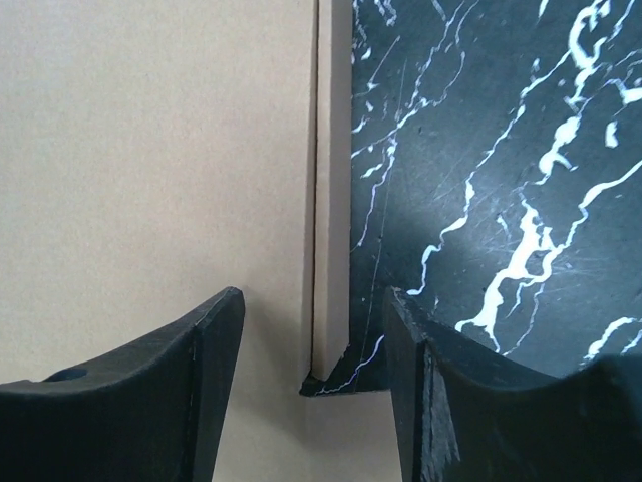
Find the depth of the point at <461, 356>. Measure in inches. The camera is 3.3 inches from the point at <461, 356>.
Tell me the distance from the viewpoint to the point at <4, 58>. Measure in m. 0.196 metres.
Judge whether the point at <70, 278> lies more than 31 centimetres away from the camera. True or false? False
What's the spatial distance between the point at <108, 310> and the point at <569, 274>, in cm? My estimate is 20.7 centimetres.
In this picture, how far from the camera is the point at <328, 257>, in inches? About 6.6 inches.
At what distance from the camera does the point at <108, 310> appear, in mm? About 179 millimetres from the camera.
